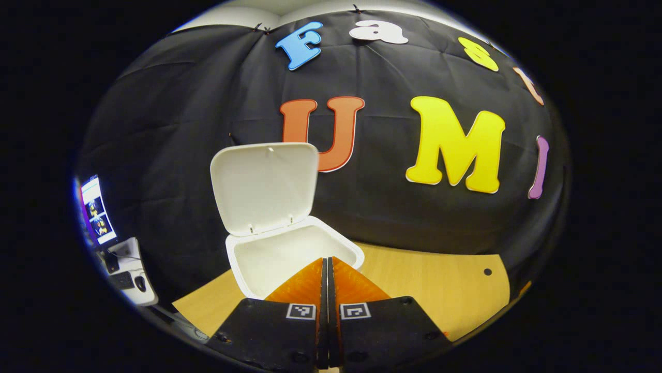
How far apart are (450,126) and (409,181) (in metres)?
0.231

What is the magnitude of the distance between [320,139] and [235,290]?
63.2 cm

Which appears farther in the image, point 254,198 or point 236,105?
point 236,105

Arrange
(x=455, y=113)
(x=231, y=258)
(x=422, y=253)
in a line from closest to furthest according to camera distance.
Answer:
(x=231, y=258)
(x=455, y=113)
(x=422, y=253)

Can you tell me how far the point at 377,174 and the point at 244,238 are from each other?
40.6 centimetres

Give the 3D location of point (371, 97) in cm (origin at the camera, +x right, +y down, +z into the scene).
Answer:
(13.0, -32.5, 43.1)

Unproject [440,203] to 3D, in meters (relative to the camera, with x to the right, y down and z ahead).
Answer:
(0.342, 0.048, 0.429)

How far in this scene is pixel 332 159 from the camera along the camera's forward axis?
528 millimetres

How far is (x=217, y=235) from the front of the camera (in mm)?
687

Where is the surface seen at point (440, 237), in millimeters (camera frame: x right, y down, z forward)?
(404, 195, 481)

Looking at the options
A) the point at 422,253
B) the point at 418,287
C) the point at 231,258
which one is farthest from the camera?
the point at 422,253

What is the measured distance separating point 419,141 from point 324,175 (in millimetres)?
327

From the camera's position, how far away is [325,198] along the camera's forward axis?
57.9 centimetres

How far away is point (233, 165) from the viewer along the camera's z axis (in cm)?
22.3

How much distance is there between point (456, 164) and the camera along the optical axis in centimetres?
36.9

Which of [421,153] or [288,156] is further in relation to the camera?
[421,153]

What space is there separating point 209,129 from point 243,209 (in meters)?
0.586

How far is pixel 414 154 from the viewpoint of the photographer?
0.421 metres

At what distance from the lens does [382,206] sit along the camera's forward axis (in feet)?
1.686

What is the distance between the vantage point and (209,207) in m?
0.632

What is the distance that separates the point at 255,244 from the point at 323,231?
13.7 cm

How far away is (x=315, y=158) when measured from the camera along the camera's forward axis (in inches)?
12.43
